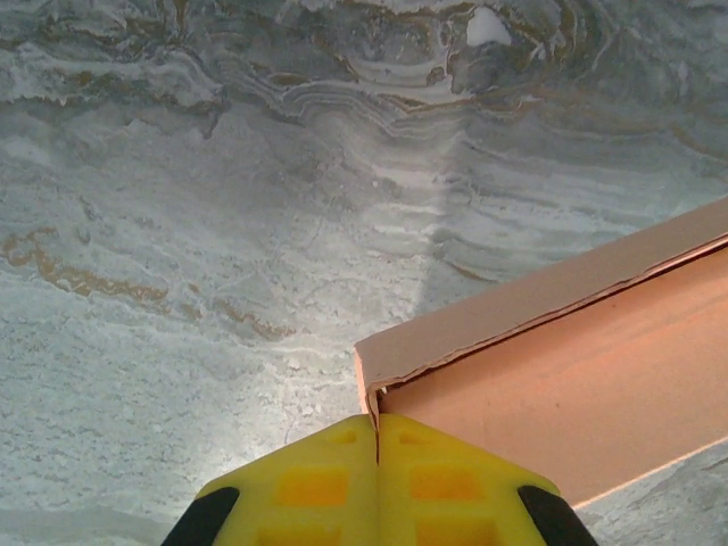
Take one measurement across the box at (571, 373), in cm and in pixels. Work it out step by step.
Actual size ~ 5.6 cm
Edge pixels: (533, 273), (616, 488)
Size in pixels = sqrt((616 - 533)**2 + (488 - 273)**2) = 230 px
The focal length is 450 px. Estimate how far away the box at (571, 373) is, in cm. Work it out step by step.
Depth = focal length * actual size / size in pixels = 450 * 5.6 / 230 = 11.0 cm
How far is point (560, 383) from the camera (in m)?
0.11
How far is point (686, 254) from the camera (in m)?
0.11
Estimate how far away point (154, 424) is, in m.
0.18
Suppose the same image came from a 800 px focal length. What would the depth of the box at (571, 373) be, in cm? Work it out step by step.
Depth = focal length * actual size / size in pixels = 800 * 5.6 / 230 = 19.5 cm
